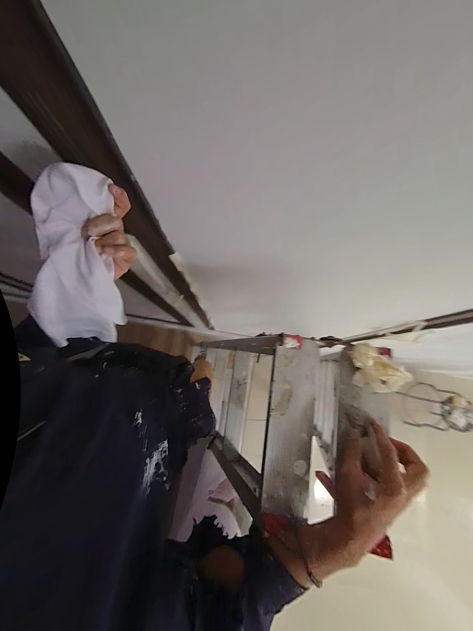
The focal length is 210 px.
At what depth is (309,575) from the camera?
0.269 metres

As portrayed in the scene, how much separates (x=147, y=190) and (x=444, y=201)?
64.4 cm

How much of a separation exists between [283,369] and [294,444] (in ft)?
0.395

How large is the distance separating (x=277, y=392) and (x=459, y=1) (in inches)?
22.76

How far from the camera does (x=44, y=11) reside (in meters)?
0.173

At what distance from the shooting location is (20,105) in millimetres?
251

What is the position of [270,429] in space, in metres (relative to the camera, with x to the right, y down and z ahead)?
(0.056, 0.186, 0.347)

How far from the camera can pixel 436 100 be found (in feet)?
1.180

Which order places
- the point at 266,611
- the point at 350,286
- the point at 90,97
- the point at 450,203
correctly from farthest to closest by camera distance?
the point at 350,286
the point at 450,203
the point at 266,611
the point at 90,97

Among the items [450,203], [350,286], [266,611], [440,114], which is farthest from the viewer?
[350,286]

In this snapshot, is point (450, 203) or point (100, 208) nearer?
point (100, 208)

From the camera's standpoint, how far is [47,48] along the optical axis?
19.9cm

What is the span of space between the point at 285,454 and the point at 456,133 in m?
0.647

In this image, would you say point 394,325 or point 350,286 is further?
point 394,325

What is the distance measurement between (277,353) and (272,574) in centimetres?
28.5

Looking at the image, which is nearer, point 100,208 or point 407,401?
point 100,208

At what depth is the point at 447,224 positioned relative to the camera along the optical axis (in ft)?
1.573

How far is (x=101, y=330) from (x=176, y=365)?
0.210 meters

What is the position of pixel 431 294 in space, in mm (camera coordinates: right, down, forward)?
(543, -59, 594)

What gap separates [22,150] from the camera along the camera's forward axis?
1.053ft

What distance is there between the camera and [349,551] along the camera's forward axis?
10.62 inches

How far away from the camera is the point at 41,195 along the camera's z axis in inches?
9.07

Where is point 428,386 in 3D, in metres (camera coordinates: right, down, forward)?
(1.712, 0.633, 1.898)
